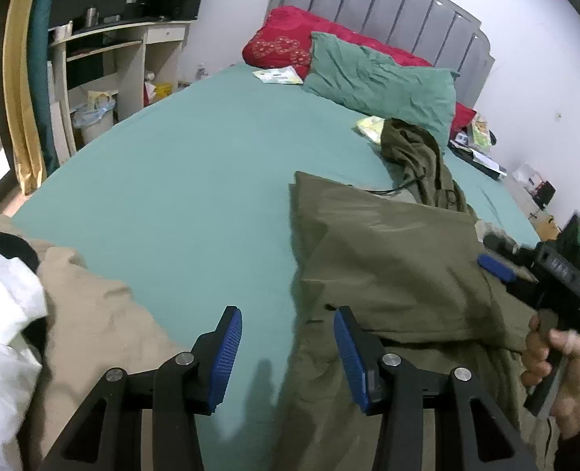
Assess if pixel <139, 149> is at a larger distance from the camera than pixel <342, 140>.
no
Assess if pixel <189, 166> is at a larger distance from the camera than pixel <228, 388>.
yes
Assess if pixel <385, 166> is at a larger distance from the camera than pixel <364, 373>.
yes
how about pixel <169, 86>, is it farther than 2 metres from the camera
no
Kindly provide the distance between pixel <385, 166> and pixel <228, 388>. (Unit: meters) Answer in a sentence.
The Euclidean distance from pixel <385, 166> to pixel <228, 388> measures 0.503 metres.
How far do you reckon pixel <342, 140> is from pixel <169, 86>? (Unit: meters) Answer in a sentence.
The direct distance between pixel <342, 140> and pixel <169, 86> works out to 1.299 metres.
